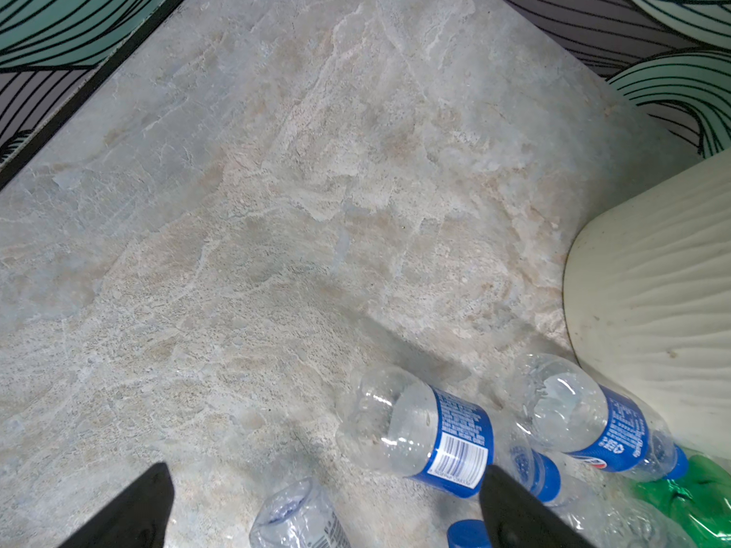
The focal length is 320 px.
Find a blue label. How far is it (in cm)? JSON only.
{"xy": [619, 449], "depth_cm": 22.1}
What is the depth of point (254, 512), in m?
0.210
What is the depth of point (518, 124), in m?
0.331
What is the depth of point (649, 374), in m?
0.238
